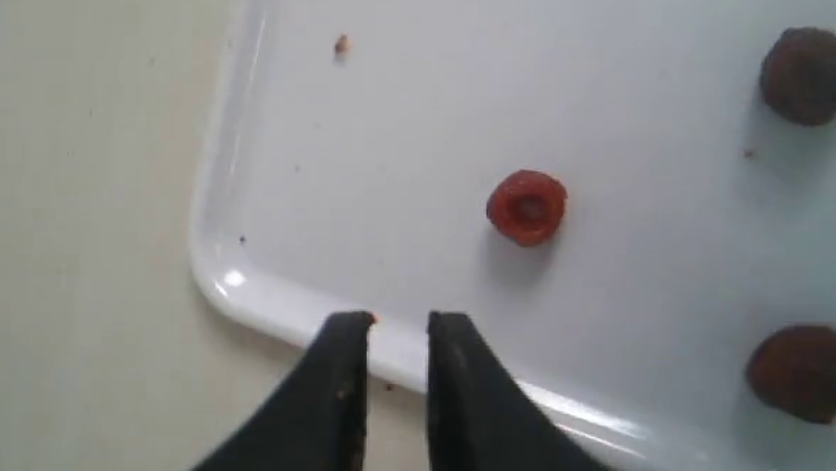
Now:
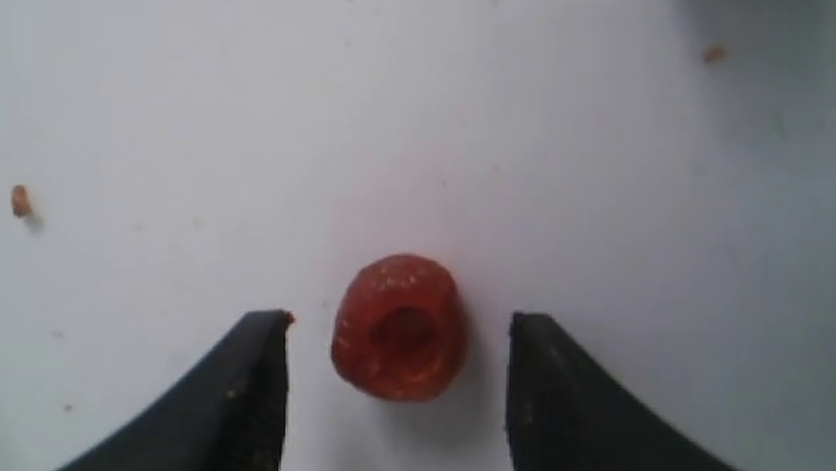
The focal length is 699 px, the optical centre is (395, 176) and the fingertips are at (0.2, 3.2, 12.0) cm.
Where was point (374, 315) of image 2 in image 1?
[518, 192]
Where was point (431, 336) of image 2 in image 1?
[541, 218]
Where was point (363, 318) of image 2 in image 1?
[511, 191]
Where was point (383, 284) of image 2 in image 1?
[530, 179]
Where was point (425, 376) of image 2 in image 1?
[529, 234]
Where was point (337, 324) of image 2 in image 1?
[494, 187]
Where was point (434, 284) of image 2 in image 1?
[557, 192]
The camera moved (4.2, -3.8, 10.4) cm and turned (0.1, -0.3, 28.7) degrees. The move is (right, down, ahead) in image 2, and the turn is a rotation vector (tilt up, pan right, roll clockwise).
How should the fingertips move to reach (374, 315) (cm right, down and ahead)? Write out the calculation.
Match in image 1: (518, 192)
Lens distortion: small
Corrected for the turn = (518, 192) rotated by (-0.1, 0.3, -28.7) degrees = (514, 131)
Shift in y = 131 - 315 = -184 px
Pixels from centre = 131 - 176 = -45 px
Depth = (focal length · move down - pixels from centre · move ahead) / shift = (699 · (-3.8) - (-45) · 10.4) / (-184) = (-2656.2 - (-468)) / (-184) = -2188.2 / (-184) = 11.9 cm
Right of the camera = (x - centre x) · depth / focal length = (374 - 395) · 11.9 / 699 = -0.4 cm
Down from the camera = (y - centre y) · depth / focal length = (315 - 176) · 11.9 / 699 = 2.4 cm
Offset = (right, down, depth) - fingertips = (-0.4, 2.4, 11.9) - (0.2, 3.2, 12.0) = (-0.6, -0.8, -0.1) cm
Between the fingers? yes
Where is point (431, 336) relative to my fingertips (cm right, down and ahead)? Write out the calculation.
Match in image 1: (541, 218)
Lens distortion: small
Corrected for the turn = (541, 218) rotated by (-0.1, 0.3, -28.7) degrees = (547, 143)
Shift in y = 143 - 336 = -193 px
Pixels from centre = 143 - 176 = -33 px
Depth = (focal length · move down - pixels from centre · move ahead) / shift = (699 · (-3.8) - (-33) · 10.4) / (-193) = (-2656.2 - (-343.2)) / (-193) = -2313 / (-193) = 12.0 cm
Right of the camera = (x - centre x) · depth / focal length = (431 - 395) · 12.0 / 699 = 0.6 cm
Down from the camera = (y - centre y) · depth / focal length = (336 - 176) · 12.0 / 699 = 2.7 cm
Offset = (right, down, depth) - fingertips = (0.6, 2.7, 12.0) - (0.2, 3.2, 12.0) = (0.4, -0.5, 0.0) cm
Between the fingers? yes
